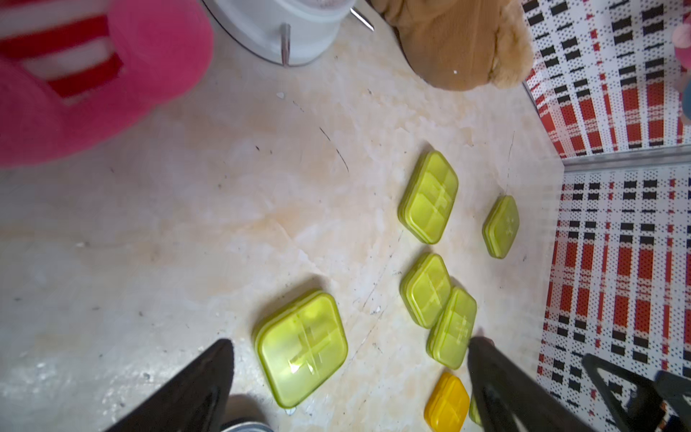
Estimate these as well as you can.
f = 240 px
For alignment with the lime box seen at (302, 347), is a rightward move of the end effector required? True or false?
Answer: False
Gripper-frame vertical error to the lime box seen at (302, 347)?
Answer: Down by 0.090 metres
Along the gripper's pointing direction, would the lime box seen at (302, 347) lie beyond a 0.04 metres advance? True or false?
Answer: True
